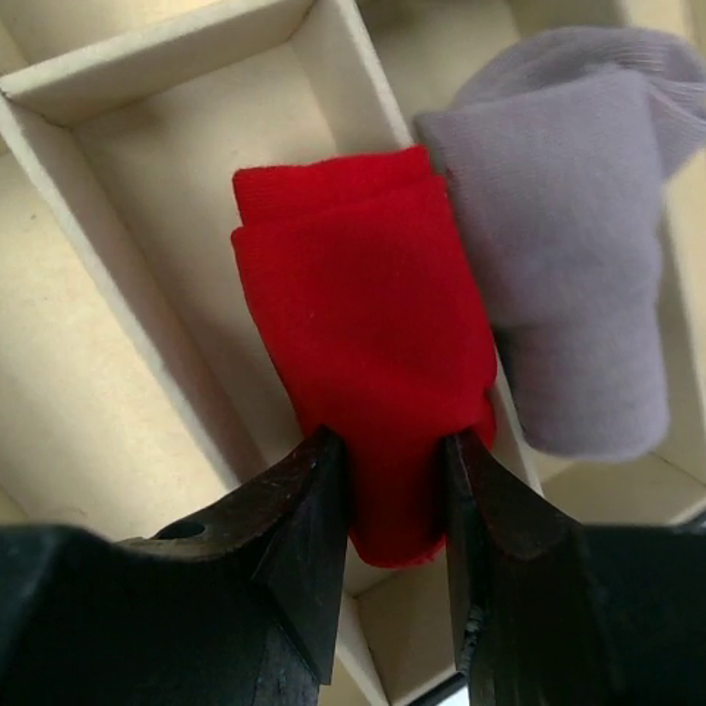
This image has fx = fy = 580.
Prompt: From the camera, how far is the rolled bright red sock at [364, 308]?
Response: 11.0cm

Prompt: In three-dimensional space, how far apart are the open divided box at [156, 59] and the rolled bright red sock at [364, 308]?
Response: 5.8cm

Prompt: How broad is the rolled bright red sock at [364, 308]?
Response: 4.4cm

